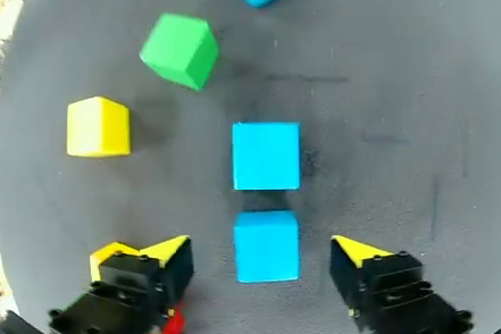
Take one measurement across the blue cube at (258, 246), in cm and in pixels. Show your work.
Physical size ≈ 3.0 cm
Opposite edges: (234, 246), (299, 246)
Size in pixels = 299 − 234 = 65 px
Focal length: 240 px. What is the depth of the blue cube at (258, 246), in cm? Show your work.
Depth = focal length × physical size ÷ size in pixels = 240 × 3.0 ÷ 65 = 11.1 cm
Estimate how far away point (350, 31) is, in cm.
13.9
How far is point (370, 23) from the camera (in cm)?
13.9
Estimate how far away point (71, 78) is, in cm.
13.8
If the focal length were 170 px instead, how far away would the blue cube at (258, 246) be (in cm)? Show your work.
Depth = focal length × physical size ÷ size in pixels = 170 × 3.0 ÷ 65 = 7.8 cm
